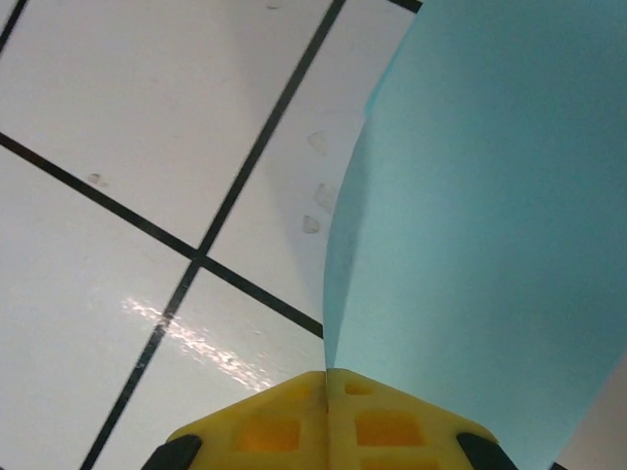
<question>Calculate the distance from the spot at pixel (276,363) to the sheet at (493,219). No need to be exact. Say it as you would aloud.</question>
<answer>Eight centimetres.</answer>
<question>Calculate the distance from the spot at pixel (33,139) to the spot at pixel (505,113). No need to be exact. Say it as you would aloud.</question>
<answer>Fifteen centimetres.</answer>
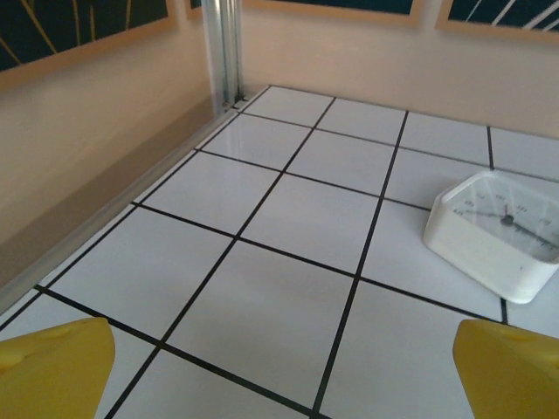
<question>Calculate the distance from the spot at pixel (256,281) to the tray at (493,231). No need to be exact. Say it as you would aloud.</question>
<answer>Seventeen centimetres.</answer>
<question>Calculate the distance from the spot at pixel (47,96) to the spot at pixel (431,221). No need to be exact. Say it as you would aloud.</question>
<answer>Thirty-three centimetres.</answer>
